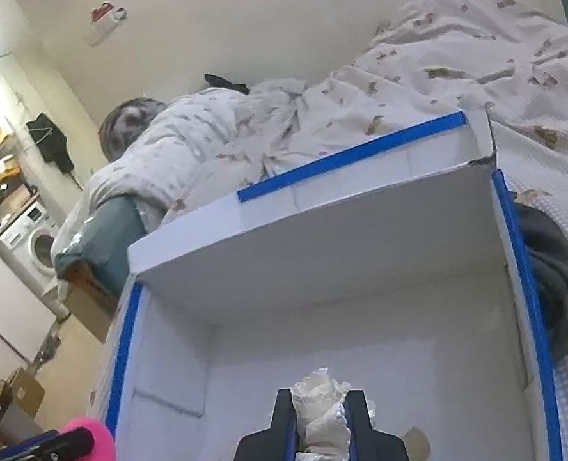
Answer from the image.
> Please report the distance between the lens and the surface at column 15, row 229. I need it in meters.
2.482 m
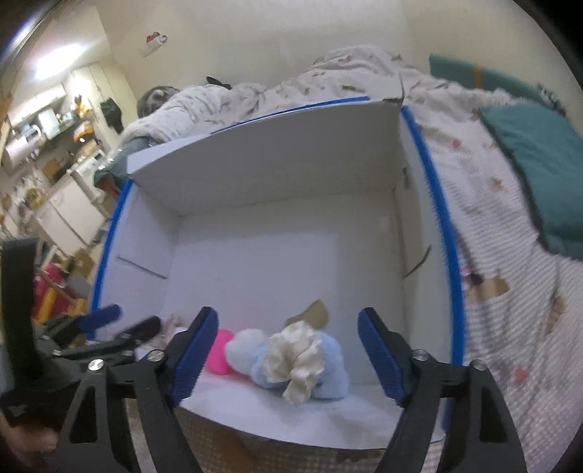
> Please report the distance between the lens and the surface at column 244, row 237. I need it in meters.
0.283 m
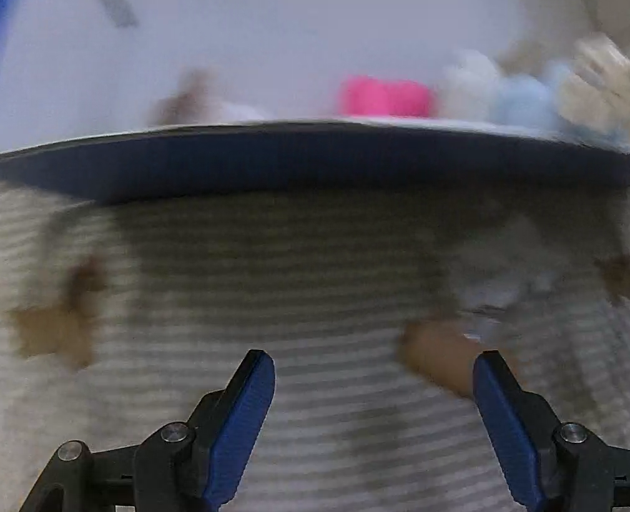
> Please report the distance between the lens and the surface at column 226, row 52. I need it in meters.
0.187 m
